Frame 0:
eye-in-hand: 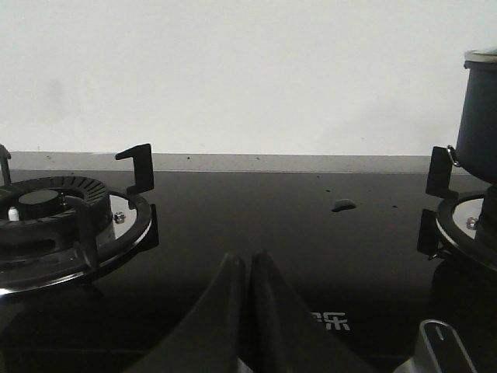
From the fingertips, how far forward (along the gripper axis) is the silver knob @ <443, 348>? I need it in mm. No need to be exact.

24

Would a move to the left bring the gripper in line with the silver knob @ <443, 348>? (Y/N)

N

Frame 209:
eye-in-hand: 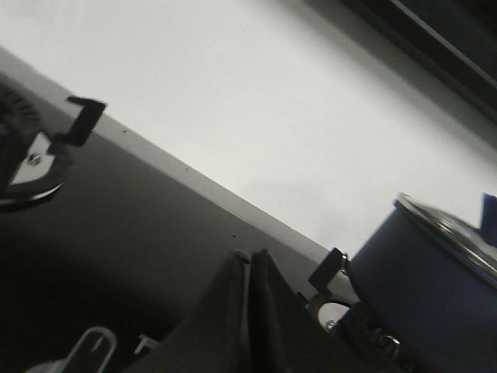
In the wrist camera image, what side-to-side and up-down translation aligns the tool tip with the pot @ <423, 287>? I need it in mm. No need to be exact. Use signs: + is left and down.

-136, 115

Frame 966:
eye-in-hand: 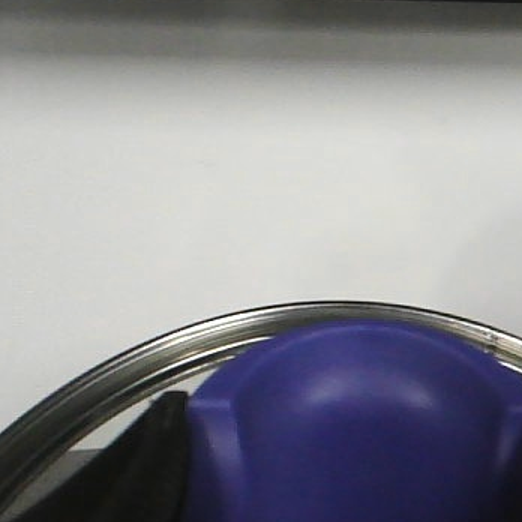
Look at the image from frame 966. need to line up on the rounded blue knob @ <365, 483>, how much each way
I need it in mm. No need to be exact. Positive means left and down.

1, 4

